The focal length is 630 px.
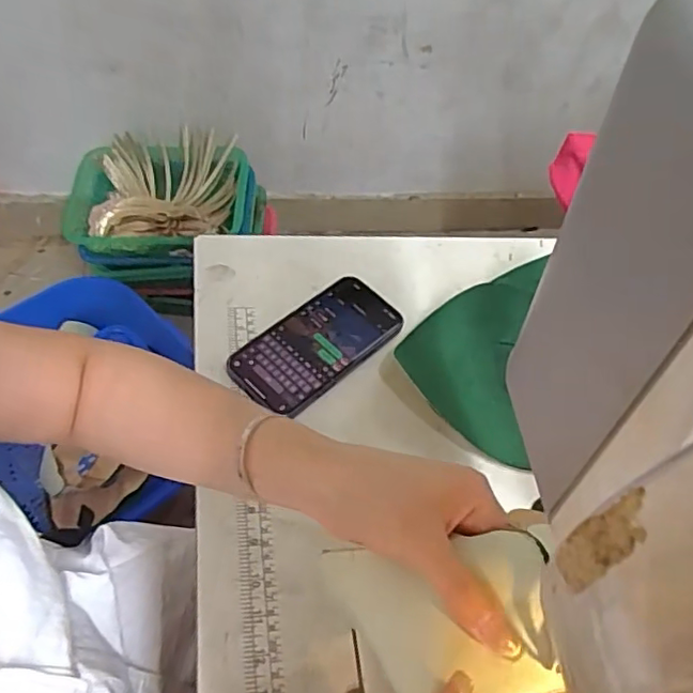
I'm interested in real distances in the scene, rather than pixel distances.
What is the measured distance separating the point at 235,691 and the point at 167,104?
1.37 meters

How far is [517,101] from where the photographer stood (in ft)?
5.19

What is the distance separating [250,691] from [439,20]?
1.36m

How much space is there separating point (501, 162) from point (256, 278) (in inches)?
50.89

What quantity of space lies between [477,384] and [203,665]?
1.068ft

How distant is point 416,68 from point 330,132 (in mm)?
251

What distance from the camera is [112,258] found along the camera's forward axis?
134.4 centimetres

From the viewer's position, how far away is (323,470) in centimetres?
32.8

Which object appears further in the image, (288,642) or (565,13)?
(565,13)

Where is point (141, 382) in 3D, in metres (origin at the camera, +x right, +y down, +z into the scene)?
(-0.133, 0.023, 0.411)

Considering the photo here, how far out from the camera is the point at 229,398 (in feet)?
1.31

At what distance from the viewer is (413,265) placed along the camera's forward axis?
67.4 centimetres

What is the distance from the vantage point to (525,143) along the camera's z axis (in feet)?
5.54

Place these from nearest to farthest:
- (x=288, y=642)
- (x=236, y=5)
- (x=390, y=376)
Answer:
(x=288, y=642) < (x=390, y=376) < (x=236, y=5)

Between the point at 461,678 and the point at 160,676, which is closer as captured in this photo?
the point at 461,678

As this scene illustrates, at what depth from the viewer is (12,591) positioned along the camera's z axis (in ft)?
1.00

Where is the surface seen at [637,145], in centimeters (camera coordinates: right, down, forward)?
(6.4, -4.4, 13.8)

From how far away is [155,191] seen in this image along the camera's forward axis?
144.5 centimetres

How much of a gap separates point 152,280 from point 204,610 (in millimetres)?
1053

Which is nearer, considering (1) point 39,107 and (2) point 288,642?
(2) point 288,642

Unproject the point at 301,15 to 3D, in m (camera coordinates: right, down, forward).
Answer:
(-0.093, -0.680, 1.298)

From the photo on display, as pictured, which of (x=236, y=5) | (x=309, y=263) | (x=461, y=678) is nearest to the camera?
(x=461, y=678)

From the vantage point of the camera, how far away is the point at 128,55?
141.8 cm
